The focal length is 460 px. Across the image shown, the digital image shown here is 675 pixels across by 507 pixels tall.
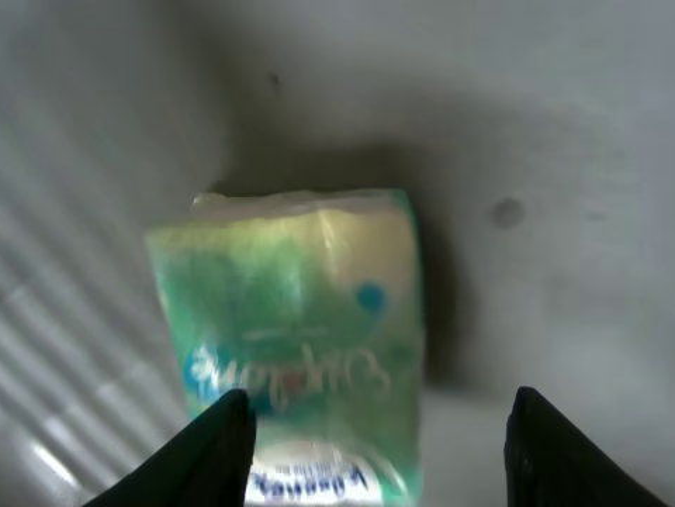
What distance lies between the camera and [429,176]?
0.362 ft

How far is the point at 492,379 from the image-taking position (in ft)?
0.42

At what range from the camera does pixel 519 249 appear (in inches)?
4.48

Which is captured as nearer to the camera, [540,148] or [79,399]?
[540,148]

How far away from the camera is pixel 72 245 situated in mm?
129

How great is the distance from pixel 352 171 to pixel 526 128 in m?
0.04

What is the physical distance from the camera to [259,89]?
0.356 ft

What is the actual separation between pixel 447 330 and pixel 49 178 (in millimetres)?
114

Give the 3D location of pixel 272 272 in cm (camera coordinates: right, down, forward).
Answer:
(-1.3, 0.4, 9.2)

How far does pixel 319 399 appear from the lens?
0.10 meters

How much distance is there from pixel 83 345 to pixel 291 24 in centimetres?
11.0

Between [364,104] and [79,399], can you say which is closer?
[364,104]

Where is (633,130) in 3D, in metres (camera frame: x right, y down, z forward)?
(0.068, -0.028, 0.101)

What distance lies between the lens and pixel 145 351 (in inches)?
5.49

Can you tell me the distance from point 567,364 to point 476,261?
0.130ft

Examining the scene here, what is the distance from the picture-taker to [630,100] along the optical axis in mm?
99

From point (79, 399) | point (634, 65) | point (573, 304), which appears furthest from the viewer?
point (79, 399)

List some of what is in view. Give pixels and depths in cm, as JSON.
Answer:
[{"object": "blurred green packet", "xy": [291, 338], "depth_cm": 9.4}]
